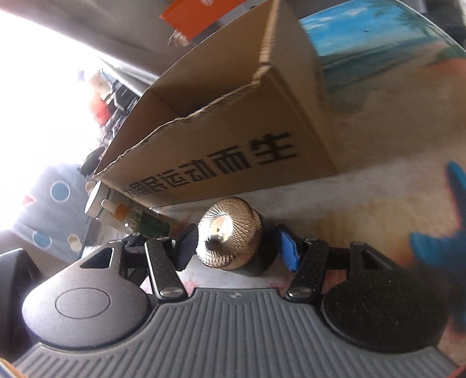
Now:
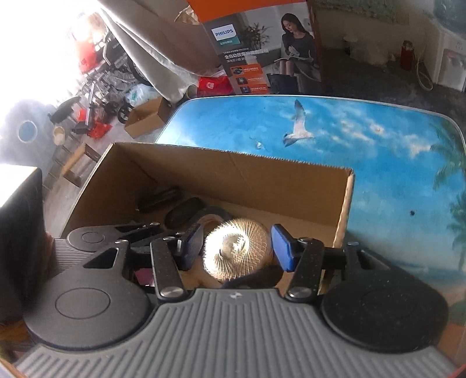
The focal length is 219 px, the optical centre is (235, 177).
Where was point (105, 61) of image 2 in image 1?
[118, 108]
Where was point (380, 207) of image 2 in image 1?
[340, 39]
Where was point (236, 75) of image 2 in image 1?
hidden
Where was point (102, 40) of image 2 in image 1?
[110, 93]
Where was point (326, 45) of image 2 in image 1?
hidden
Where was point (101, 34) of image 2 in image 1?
[106, 90]
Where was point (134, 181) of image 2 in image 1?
[167, 116]
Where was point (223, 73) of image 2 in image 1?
hidden
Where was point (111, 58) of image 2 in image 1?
[122, 104]
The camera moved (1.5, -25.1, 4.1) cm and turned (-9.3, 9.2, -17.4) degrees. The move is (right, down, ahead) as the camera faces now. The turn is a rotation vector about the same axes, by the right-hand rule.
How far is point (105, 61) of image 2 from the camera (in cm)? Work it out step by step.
In image 1: (118, 108)
Lens distortion: too large to triangulate
Estimated depth ≈ 126.0 cm
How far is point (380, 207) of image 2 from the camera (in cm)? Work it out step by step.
In image 1: (340, 39)
Lens distortion: too large to triangulate
Estimated depth ≈ 22.8 cm
